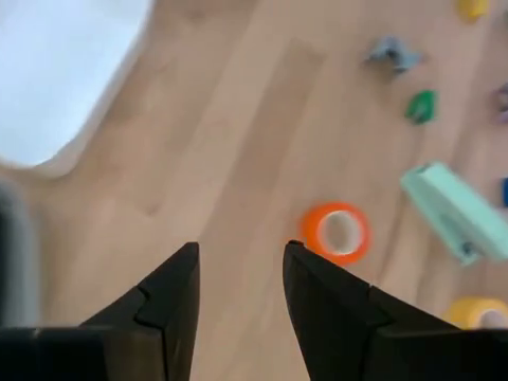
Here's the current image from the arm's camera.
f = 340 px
### To carry something from the mint-green stapler over to the orange tape roll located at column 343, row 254, which direction in the camera image does the arm travel, right or left?
left

### Scanning the image like a line of Arabic text, which would you come to first, the orange tape roll or the mint-green stapler?
the mint-green stapler

